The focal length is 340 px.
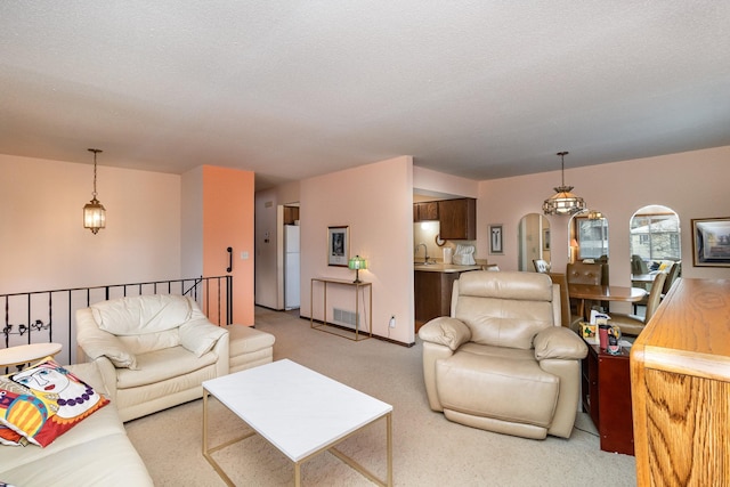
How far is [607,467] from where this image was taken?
6.59 feet

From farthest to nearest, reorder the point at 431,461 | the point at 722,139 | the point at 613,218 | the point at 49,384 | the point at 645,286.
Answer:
the point at 645,286, the point at 613,218, the point at 722,139, the point at 431,461, the point at 49,384

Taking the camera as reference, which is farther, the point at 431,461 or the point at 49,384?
the point at 431,461

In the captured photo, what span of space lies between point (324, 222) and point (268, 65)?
12.0 feet

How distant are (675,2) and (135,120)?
393 centimetres

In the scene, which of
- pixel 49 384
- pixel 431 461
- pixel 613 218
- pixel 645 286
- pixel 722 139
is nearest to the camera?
pixel 49 384

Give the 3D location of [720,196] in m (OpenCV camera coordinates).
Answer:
(4.61, -0.61, 4.38)

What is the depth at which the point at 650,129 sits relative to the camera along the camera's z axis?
357cm

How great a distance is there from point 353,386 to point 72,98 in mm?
3366

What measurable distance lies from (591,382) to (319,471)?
1976 millimetres

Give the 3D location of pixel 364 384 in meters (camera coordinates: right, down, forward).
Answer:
(-0.01, 1.36, 3.24)

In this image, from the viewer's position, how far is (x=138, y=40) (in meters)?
1.91

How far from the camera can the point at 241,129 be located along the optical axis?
3.43 metres

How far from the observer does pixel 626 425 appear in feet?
6.89

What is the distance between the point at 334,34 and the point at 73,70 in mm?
1794

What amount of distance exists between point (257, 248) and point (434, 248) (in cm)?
387

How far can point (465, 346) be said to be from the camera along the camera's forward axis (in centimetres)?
274

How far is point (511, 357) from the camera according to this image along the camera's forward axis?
247cm

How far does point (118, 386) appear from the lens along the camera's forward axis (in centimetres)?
247

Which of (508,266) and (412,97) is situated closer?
(412,97)

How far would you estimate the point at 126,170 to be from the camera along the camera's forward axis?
5145 mm

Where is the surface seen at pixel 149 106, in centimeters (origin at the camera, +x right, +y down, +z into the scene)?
(-180, -115, 283)

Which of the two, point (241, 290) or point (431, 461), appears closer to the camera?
point (431, 461)
